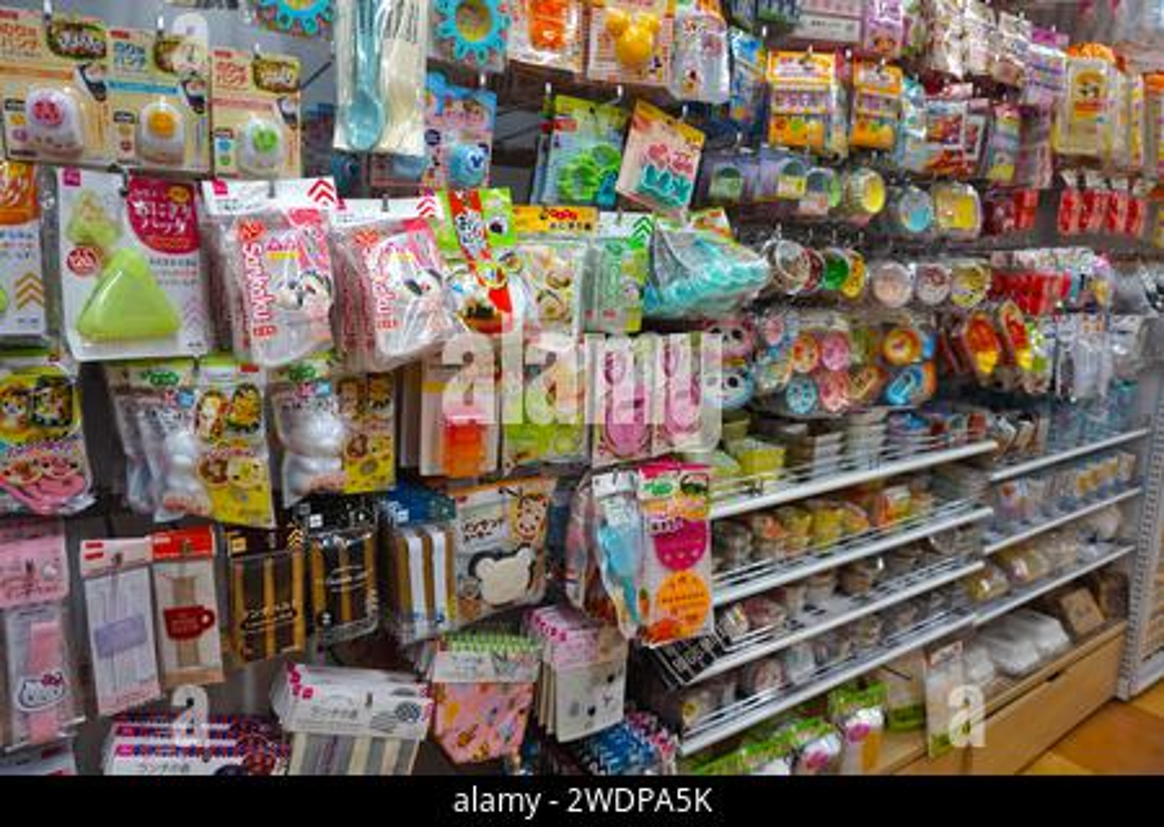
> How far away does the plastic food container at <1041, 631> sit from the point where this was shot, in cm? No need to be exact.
213 cm.
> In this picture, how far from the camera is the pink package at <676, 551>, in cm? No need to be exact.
131 cm.
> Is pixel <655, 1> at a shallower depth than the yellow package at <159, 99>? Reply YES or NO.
NO.
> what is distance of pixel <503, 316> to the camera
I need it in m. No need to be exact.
1.13 m.
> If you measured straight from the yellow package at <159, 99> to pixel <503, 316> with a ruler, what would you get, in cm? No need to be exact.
39 cm.
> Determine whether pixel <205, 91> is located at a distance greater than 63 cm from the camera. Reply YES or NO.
YES.
